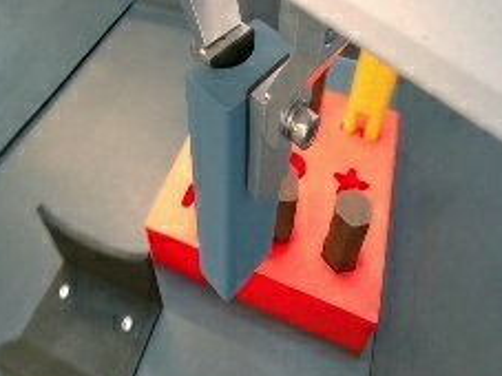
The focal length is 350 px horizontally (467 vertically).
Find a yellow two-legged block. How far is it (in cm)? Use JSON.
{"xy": [368, 89], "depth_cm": 36.7}
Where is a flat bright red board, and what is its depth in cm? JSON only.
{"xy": [286, 297], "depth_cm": 32.5}
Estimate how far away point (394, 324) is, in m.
0.323
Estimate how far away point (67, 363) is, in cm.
32.4
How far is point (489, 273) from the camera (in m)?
0.279
